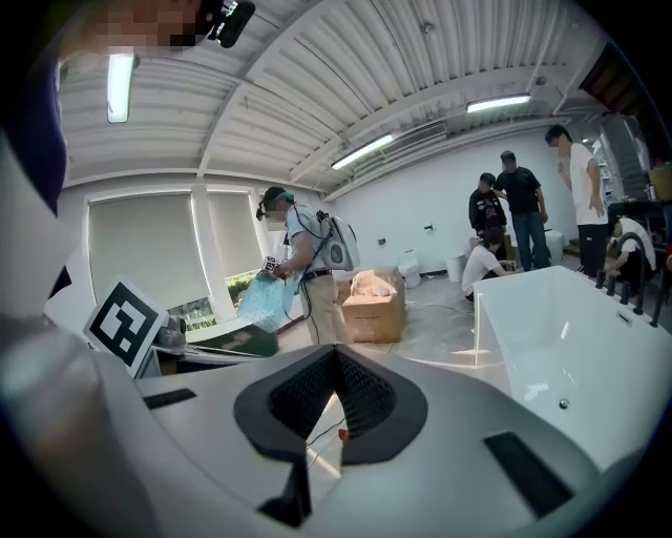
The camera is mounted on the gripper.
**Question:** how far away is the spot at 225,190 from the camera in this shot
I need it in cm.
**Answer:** ~224.1 cm

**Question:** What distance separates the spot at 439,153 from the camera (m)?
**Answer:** ~2.517 m

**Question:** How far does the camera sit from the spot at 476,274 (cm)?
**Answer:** ~139.7 cm

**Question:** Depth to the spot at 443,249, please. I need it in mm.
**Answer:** ~3006 mm

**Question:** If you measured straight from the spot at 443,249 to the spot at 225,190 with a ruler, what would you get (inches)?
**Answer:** ~172.7 in

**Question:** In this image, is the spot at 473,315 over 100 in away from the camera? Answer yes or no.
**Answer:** no

